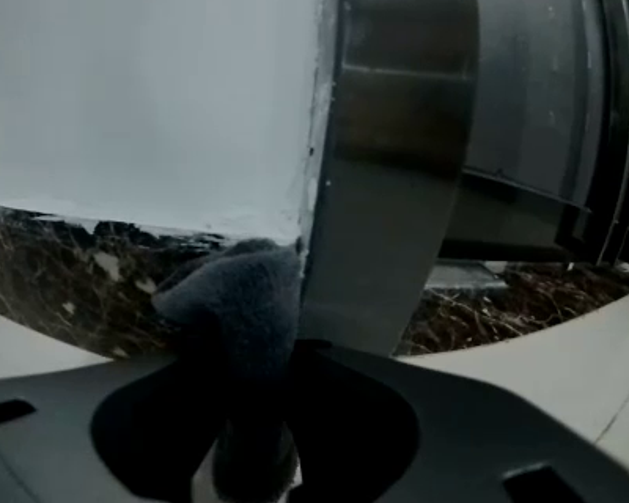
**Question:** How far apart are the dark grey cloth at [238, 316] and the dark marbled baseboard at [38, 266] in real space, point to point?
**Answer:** The estimated distance from the dark marbled baseboard at [38, 266] to the dark grey cloth at [238, 316] is 17.1 cm.

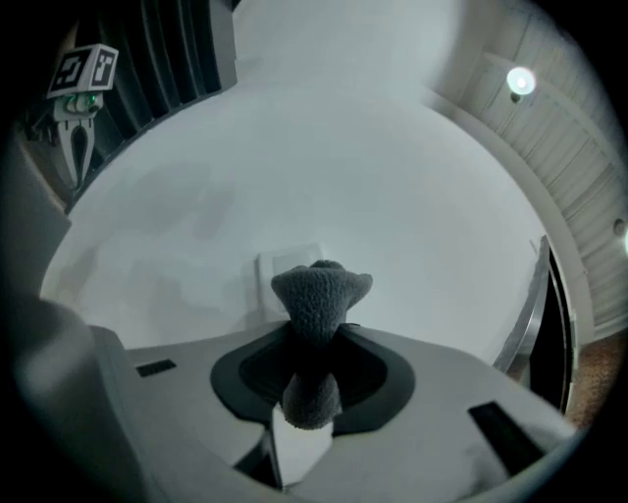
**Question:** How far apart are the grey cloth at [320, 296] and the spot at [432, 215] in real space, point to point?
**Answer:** The estimated distance from the spot at [432, 215] to the grey cloth at [320, 296] is 29.3 cm.

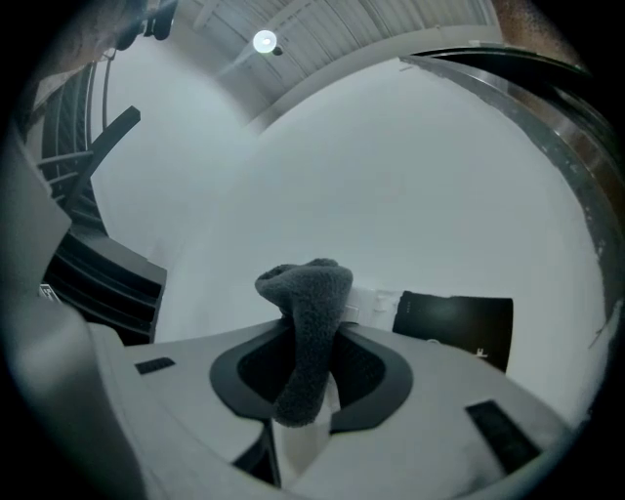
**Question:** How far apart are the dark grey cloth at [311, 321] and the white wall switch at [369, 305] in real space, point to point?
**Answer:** The estimated distance from the white wall switch at [369, 305] to the dark grey cloth at [311, 321] is 4.5 cm.

